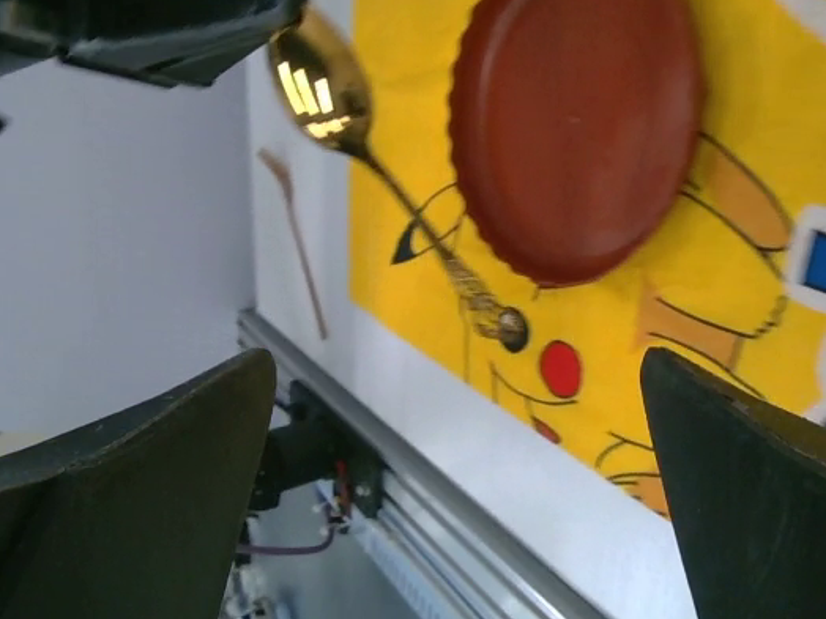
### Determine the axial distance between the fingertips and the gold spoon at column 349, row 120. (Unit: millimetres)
about 105 millimeters

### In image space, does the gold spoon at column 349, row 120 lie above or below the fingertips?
above

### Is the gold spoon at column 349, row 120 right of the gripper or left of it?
left

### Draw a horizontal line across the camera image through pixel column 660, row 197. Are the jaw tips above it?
no

